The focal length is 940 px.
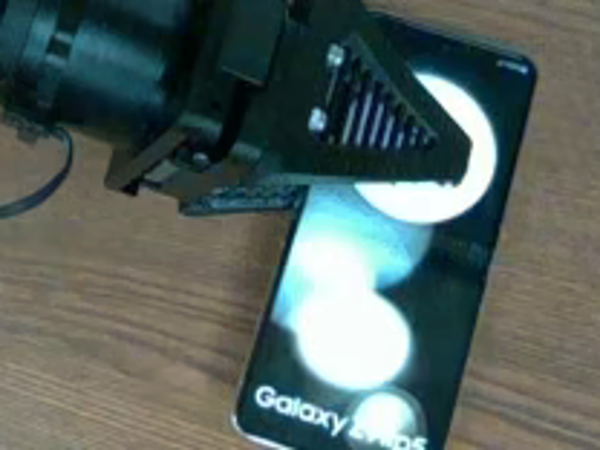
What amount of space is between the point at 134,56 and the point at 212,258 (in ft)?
0.40

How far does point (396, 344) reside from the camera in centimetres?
33.1

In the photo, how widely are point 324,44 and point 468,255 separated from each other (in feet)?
0.34

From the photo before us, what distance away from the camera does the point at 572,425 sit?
13.01 inches

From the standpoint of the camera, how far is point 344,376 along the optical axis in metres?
0.33

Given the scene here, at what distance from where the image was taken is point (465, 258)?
0.34 metres

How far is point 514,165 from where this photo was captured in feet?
1.17

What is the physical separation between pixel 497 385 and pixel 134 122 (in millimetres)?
157

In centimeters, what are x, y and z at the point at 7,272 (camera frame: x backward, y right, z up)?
(-37.4, -12.1, -2.0)

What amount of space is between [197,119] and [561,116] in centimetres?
16.7

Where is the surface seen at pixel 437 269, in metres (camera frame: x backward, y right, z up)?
(-0.340, 0.046, -0.016)

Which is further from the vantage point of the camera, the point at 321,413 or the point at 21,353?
the point at 21,353

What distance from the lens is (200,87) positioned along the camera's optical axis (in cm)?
25.3

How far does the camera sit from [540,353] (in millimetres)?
340

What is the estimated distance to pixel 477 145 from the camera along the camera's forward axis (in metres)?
0.35

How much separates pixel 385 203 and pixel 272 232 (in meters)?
0.05

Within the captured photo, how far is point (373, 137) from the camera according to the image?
0.29 m

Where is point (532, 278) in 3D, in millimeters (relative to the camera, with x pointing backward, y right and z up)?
(-349, 79, -19)

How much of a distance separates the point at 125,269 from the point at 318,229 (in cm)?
8.0
